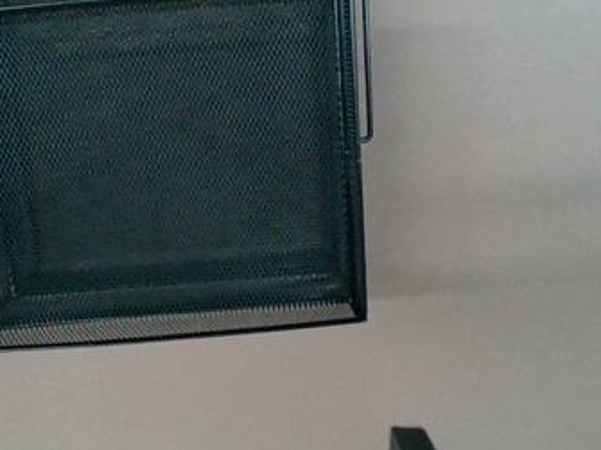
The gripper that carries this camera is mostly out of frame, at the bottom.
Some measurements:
### What is the remaining forward travel for the fingers to reach the basket at 146,61?
Options: 7.8 cm | 13.3 cm | 38.3 cm | 22.5 cm
38.3 cm

### Compute the up-down displacement of the basket at 146,61 from the gripper's pointing axis in the gripper frame.
Options: up 11.5 cm | down 11.5 cm
up 11.5 cm

### Operator check: the basket at 146,61 left or right of TCP?
Options: right | left
left

